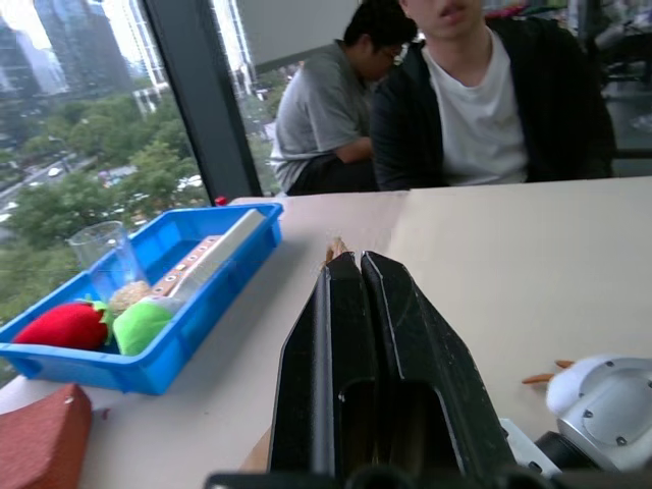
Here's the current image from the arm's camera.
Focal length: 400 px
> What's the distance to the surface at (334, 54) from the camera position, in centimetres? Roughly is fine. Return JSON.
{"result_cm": 117}
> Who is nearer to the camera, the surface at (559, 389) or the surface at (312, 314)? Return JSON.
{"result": "surface at (312, 314)"}
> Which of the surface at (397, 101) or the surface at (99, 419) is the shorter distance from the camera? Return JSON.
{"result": "surface at (99, 419)"}
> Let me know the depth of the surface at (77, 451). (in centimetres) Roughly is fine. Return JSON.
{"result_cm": 35}
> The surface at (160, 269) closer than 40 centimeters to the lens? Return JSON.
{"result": false}
